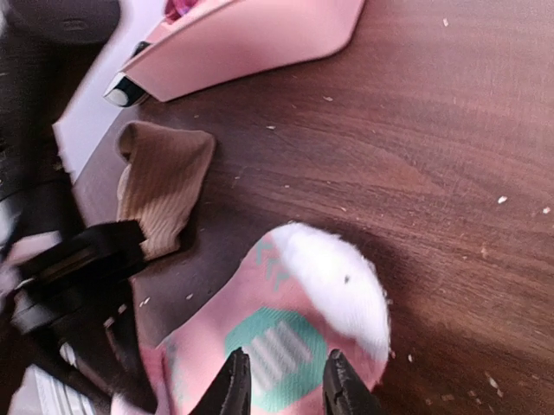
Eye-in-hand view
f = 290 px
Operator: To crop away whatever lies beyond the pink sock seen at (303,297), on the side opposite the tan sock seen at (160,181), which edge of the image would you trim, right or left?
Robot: Right
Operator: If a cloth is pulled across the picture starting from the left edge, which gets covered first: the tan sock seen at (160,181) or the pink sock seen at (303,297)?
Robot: The tan sock
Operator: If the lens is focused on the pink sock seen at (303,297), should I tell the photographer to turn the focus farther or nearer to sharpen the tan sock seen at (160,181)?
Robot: Farther
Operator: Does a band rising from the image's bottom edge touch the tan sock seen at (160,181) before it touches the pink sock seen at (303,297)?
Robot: No
